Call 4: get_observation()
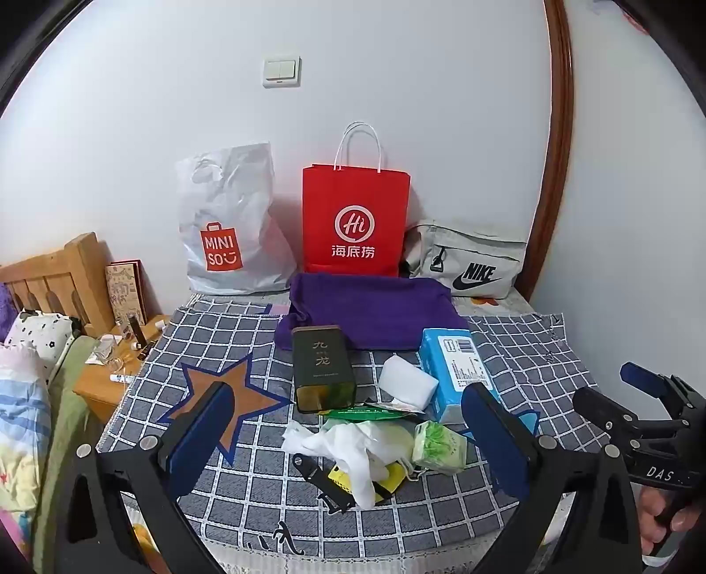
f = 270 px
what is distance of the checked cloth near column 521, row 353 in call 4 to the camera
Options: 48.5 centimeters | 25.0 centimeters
48.5 centimeters
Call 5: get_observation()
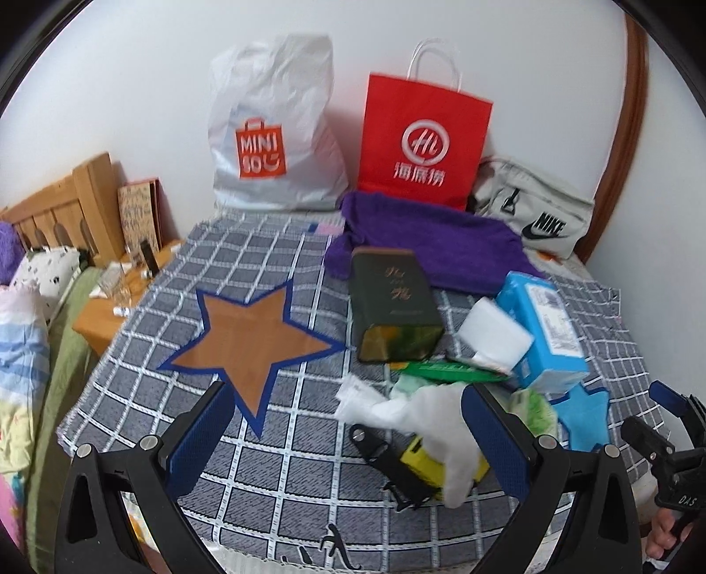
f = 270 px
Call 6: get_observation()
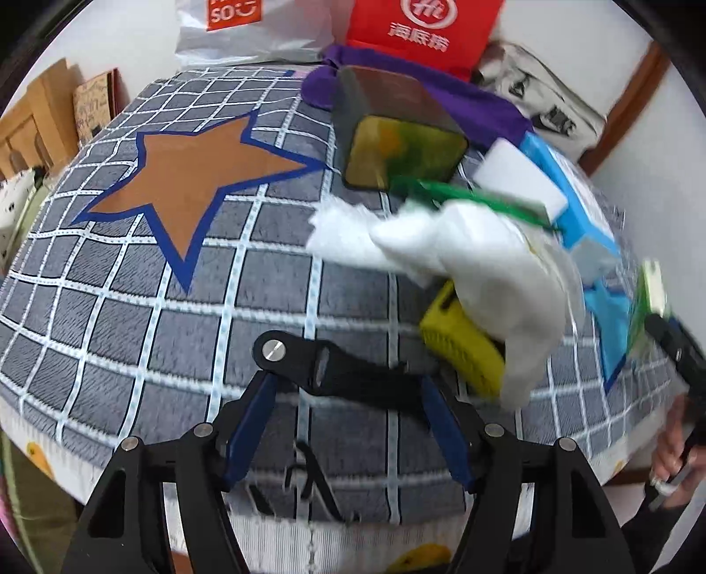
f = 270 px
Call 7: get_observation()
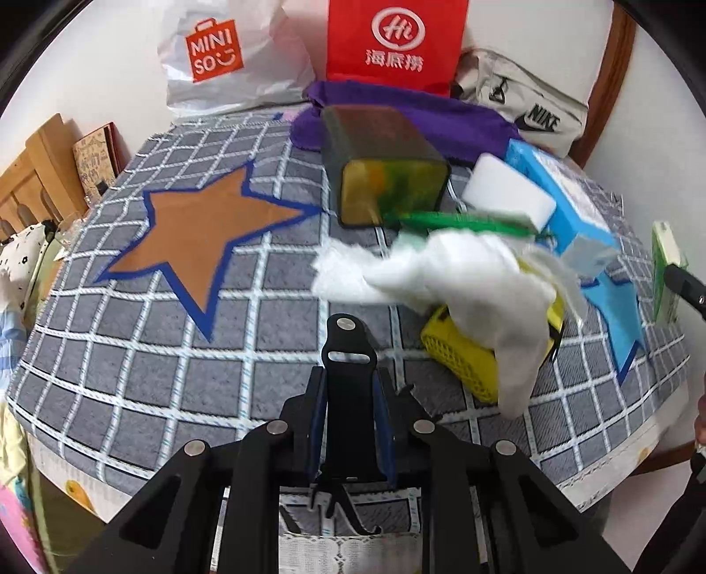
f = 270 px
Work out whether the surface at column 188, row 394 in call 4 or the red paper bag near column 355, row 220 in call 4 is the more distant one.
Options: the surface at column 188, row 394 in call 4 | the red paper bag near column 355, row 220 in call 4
the red paper bag near column 355, row 220 in call 4
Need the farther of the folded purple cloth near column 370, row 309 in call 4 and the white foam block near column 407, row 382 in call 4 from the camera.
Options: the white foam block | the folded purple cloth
the folded purple cloth
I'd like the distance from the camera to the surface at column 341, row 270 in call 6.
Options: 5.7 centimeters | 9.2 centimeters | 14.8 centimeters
14.8 centimeters
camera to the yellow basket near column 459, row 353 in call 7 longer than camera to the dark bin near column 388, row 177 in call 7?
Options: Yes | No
No
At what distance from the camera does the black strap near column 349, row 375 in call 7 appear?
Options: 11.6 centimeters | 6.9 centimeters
11.6 centimeters
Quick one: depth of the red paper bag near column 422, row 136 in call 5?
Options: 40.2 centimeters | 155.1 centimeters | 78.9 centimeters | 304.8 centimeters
40.2 centimeters
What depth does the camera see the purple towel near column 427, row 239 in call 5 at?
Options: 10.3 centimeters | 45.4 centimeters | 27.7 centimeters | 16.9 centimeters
45.4 centimeters
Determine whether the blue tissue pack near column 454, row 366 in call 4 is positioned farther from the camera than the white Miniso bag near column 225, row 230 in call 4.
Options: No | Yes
No
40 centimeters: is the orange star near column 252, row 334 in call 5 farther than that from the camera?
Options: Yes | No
No
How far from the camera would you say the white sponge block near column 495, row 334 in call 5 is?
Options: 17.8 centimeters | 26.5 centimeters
26.5 centimeters
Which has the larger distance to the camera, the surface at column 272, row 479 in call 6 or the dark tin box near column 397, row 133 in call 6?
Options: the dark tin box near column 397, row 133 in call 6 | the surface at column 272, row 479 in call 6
the dark tin box near column 397, row 133 in call 6
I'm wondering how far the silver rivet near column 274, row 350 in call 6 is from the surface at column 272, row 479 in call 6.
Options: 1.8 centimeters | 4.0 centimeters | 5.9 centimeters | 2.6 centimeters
5.9 centimeters
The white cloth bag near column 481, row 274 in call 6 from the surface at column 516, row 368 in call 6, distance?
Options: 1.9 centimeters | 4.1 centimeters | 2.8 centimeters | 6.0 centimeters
4.1 centimeters
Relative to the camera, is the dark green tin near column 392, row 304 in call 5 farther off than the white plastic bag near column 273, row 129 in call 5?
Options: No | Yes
No
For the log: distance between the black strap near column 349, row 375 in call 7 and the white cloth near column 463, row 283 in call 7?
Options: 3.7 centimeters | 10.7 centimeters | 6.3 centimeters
6.3 centimeters
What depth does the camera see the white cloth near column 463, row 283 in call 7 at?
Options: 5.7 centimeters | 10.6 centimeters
10.6 centimeters
